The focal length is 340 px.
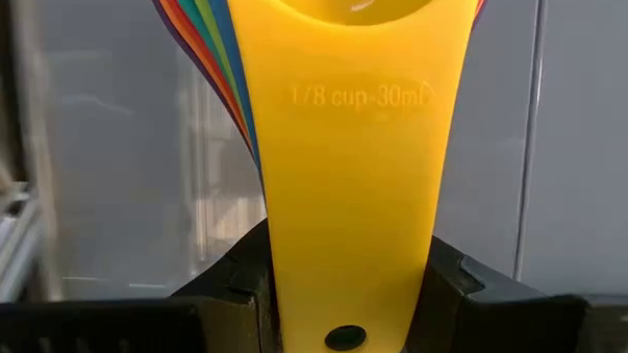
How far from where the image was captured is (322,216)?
0.07 m

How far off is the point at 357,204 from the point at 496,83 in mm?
189

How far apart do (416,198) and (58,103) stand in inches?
8.79

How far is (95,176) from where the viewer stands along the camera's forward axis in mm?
210

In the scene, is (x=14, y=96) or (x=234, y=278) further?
(x=14, y=96)

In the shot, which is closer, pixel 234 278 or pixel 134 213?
pixel 234 278

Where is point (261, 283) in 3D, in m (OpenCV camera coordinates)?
(-0.010, 0.020, 0.065)

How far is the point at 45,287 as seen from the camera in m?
0.22

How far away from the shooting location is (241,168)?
0.21 metres

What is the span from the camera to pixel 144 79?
0.661 ft

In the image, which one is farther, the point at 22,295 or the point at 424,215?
the point at 22,295

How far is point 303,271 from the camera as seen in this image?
7.4 cm

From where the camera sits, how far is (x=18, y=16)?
0.19m

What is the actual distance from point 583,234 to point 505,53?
0.14m

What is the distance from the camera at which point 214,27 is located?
66 millimetres

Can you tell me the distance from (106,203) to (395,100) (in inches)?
8.35

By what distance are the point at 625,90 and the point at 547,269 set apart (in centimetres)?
12.6

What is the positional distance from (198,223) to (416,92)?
187mm

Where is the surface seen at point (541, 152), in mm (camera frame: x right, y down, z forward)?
(147, -16, 221)

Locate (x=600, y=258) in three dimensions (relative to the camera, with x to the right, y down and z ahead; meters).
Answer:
(0.199, 0.057, 0.236)

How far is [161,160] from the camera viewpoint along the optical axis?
0.21 m
